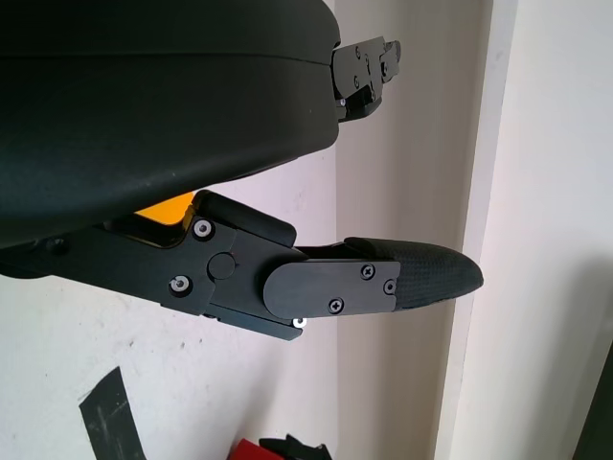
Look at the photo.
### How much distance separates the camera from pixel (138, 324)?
210 mm.

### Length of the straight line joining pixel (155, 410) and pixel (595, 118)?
543 mm.

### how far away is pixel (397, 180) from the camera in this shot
520 mm.

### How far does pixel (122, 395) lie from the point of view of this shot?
202 mm.

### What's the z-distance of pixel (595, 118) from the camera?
443 mm.

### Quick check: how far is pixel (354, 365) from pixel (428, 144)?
388 mm.

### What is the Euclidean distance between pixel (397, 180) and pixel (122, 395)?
420 mm.

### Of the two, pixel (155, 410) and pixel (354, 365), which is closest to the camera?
Pixel (155, 410).

